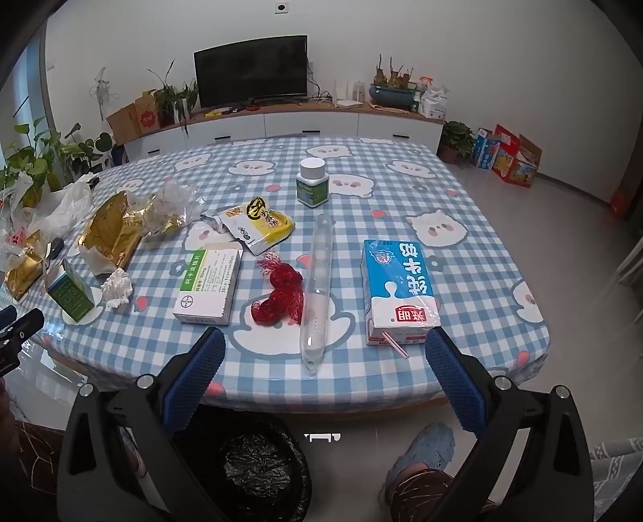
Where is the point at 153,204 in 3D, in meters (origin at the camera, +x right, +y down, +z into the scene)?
(-0.250, -0.081, 0.285)

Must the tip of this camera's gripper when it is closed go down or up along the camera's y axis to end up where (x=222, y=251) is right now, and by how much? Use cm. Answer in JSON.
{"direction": "up", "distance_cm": 4.9}

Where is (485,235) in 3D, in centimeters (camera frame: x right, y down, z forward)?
(26.5, -4.4, 35.6)

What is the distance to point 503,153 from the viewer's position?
149.8 centimetres

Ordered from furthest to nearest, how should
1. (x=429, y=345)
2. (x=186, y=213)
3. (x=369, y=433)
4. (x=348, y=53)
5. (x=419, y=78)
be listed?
1. (x=419, y=78)
2. (x=348, y=53)
3. (x=369, y=433)
4. (x=186, y=213)
5. (x=429, y=345)

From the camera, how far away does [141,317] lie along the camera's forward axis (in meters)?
0.236

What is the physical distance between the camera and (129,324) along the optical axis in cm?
22.7

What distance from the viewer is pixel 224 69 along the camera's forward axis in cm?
110.4

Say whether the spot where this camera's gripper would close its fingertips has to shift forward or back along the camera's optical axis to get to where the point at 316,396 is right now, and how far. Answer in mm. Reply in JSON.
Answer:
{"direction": "forward", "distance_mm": 70}

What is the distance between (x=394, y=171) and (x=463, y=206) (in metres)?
0.161

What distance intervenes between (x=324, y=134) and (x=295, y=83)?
40.3cm

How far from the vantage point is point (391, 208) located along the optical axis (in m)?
0.387

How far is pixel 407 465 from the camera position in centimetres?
41.8

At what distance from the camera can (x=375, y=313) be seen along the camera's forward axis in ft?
0.696

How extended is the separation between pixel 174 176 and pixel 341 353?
523mm

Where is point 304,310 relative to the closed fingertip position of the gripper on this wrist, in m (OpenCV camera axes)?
(-0.025, 0.011, 0.111)

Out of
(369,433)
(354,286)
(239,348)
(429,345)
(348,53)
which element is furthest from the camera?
(348,53)

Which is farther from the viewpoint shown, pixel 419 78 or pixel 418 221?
pixel 419 78

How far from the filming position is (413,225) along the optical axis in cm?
36.1

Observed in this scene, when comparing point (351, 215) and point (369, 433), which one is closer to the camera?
point (351, 215)

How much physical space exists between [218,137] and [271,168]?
1.215 m

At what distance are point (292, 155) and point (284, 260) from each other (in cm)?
31.4

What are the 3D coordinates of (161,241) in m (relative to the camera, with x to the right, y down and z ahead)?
(-0.261, -0.032, 0.325)

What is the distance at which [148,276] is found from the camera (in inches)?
10.94

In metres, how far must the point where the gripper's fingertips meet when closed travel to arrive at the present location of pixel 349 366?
0.110

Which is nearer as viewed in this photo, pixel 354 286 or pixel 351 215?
pixel 354 286

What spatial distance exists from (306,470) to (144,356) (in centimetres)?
29.2
